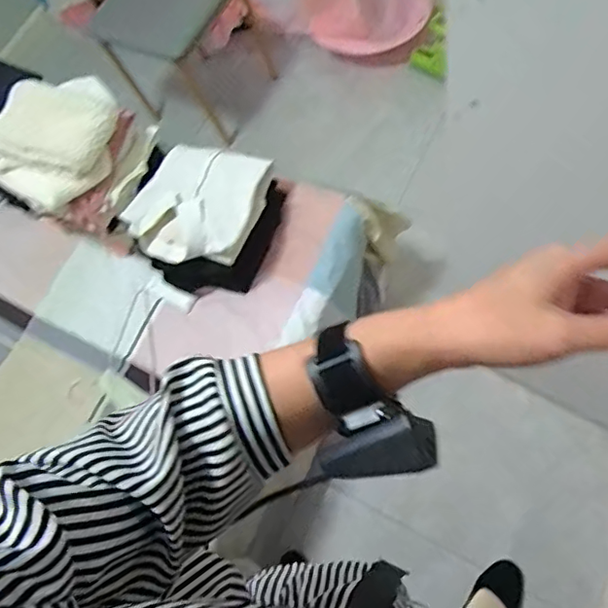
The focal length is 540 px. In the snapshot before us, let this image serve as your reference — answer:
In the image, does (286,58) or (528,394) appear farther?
(286,58)

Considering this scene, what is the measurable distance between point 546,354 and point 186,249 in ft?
3.005

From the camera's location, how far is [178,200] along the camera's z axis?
1.192 metres

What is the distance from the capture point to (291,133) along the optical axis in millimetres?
1699

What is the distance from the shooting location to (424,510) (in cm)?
127.5

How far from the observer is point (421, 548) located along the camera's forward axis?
1255 millimetres

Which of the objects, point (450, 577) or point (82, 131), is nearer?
point (82, 131)

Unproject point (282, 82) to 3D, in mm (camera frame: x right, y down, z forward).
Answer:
(-76, -796, 1909)

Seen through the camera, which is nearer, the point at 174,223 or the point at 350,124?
the point at 174,223

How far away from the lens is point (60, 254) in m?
1.439

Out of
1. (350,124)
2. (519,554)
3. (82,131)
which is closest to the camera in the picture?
(82,131)

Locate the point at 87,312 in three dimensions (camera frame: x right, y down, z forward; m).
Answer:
(-0.553, 0.021, 1.390)

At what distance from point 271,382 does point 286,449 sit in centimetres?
6.0

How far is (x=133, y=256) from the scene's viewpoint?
130.5 centimetres

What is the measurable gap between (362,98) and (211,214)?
875 millimetres

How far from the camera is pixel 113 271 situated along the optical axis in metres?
1.328

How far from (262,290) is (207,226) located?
20.1cm

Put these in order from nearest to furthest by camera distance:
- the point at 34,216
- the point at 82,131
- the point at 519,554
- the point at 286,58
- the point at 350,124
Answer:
the point at 82,131 < the point at 519,554 < the point at 34,216 < the point at 350,124 < the point at 286,58

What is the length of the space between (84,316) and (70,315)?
48 mm

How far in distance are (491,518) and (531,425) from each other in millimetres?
231

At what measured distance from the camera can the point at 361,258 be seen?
47.55 inches

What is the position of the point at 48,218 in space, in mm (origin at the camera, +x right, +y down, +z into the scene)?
(-657, -221, 1393)

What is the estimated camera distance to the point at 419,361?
0.309 m
